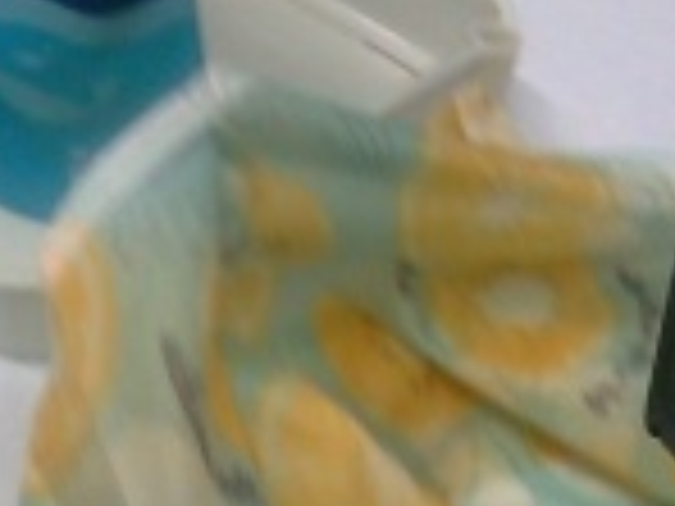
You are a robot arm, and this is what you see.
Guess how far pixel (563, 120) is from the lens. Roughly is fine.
36 cm.
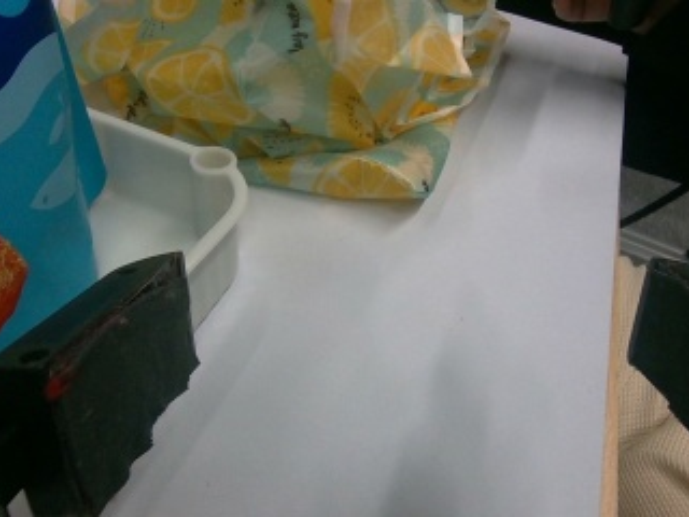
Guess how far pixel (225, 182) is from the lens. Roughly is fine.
17 cm.
